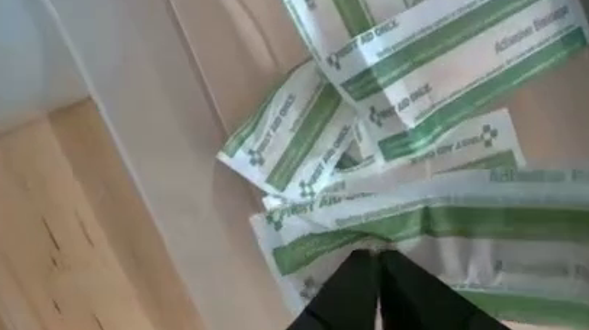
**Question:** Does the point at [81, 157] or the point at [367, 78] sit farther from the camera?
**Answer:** point at [81, 157]

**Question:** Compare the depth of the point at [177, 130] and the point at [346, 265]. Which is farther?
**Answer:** point at [177, 130]

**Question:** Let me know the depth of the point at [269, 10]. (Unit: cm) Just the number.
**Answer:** 15.7

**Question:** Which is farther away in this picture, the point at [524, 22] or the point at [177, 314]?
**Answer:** point at [177, 314]

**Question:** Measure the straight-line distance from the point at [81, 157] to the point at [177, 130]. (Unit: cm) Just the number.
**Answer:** 3.7

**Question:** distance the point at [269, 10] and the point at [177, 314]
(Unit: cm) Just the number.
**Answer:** 11.8

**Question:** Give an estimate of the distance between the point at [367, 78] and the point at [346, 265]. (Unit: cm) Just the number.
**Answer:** 6.3

